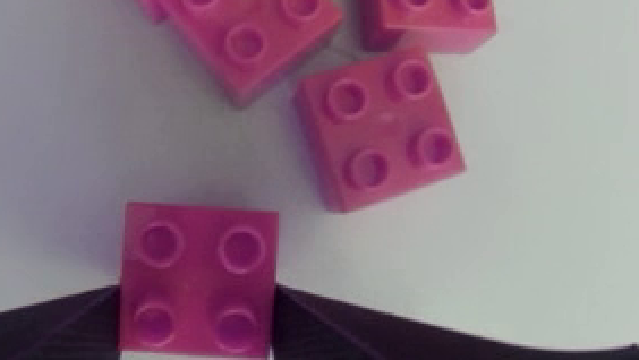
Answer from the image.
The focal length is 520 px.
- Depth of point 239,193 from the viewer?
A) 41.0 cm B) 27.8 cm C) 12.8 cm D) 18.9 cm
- C) 12.8 cm
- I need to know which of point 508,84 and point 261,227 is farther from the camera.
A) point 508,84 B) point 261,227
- A) point 508,84
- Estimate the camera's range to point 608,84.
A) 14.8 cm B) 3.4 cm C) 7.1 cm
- A) 14.8 cm
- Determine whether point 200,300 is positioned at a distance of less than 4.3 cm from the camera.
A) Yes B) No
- B) No
